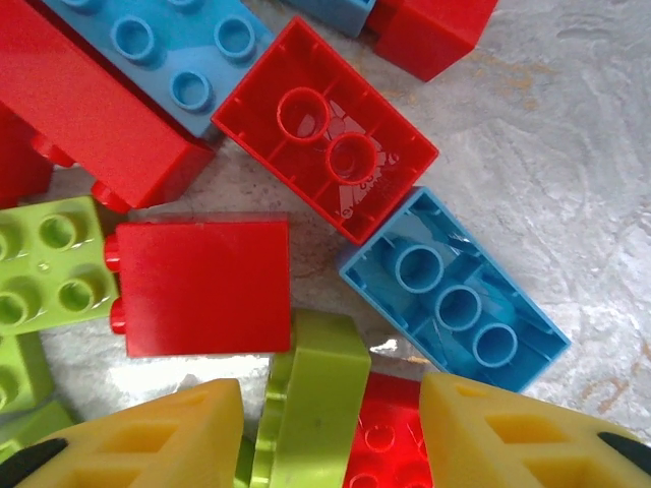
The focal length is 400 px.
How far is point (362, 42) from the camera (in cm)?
11.6
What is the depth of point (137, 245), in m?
0.09
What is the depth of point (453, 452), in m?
0.07
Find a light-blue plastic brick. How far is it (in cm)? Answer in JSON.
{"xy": [347, 15], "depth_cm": 10.0}
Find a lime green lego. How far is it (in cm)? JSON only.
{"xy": [317, 380], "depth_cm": 9.7}
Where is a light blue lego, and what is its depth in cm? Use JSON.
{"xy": [186, 51], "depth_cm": 9.3}
